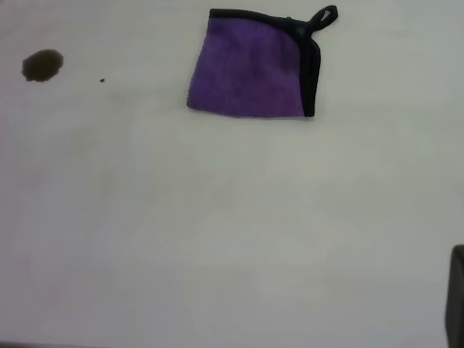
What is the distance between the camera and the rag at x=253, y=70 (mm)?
553mm
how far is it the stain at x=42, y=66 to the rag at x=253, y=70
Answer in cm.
20.7cm
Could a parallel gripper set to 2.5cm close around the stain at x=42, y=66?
no
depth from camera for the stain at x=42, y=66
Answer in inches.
22.4in
